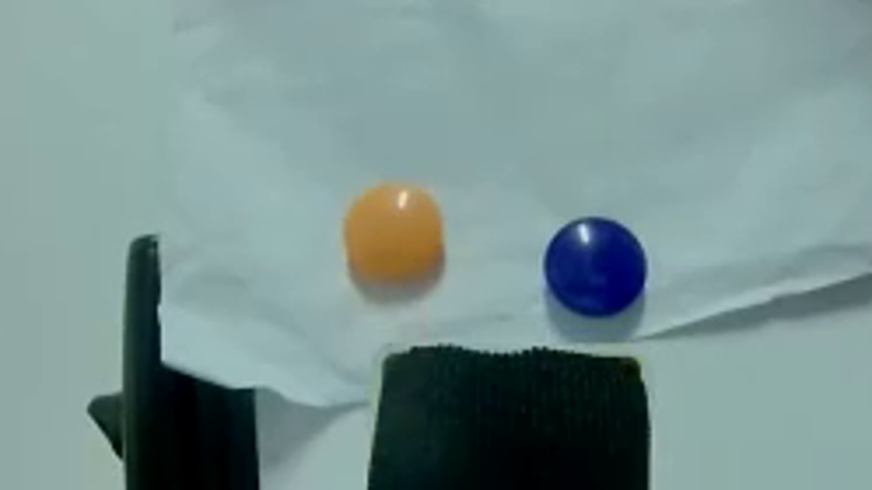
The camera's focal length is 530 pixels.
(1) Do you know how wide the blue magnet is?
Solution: around 0.028 m
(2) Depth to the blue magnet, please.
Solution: around 0.143 m
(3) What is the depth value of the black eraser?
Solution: around 0.090 m
